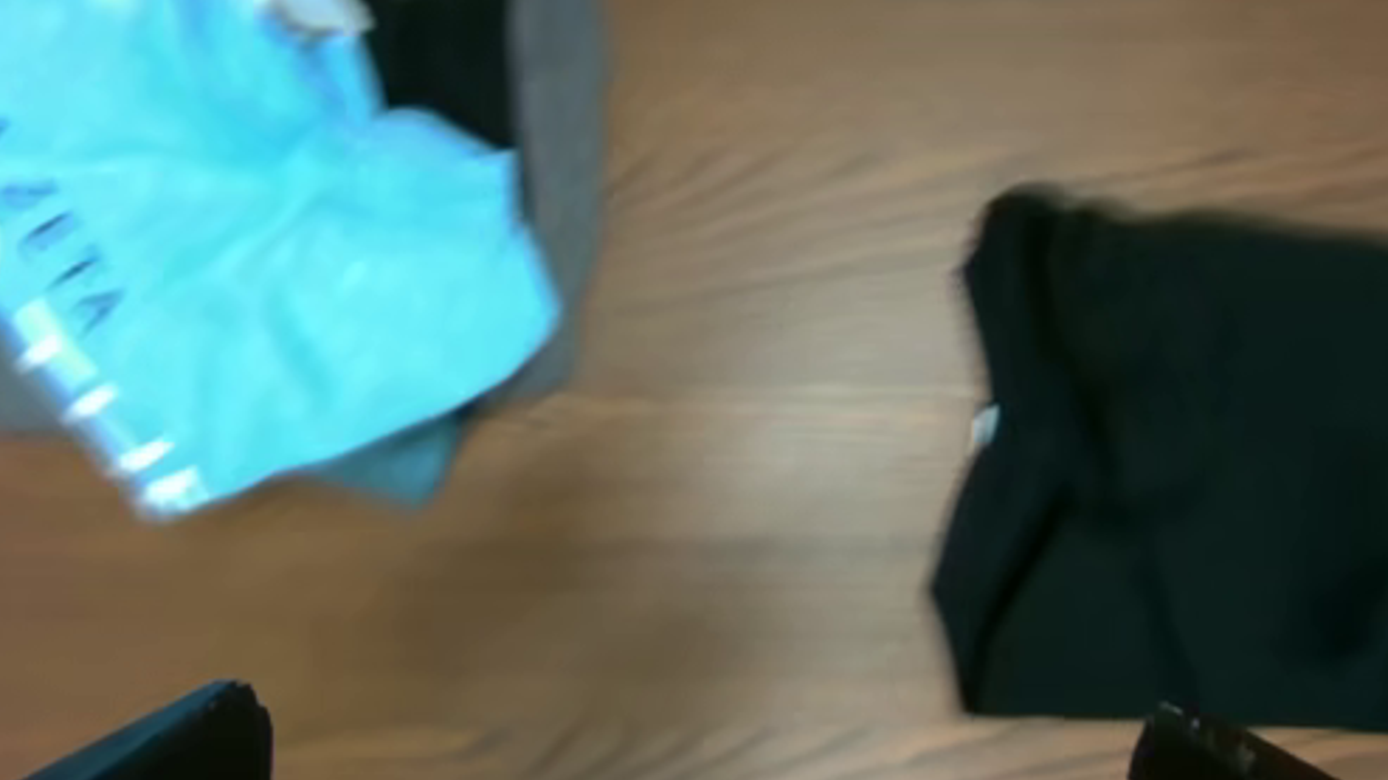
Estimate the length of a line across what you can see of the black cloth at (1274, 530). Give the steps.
True size ≈ 24.1 cm
Endpoints: (1265, 721), (1289, 229)
Size in pixels = √((1289 - 1265)² + (721 - 229)²) = 493 px
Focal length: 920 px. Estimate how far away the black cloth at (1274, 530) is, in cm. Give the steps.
Depth = focal length × true size / size in pixels = 920 × 24.1 / 493 = 45.0 cm
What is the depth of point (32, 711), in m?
0.444
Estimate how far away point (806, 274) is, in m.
0.456
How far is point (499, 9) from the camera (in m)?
0.381
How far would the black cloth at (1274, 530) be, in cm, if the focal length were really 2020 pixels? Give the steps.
Depth = focal length × true size / size in pixels = 2020 × 24.1 / 493 = 98.7 cm
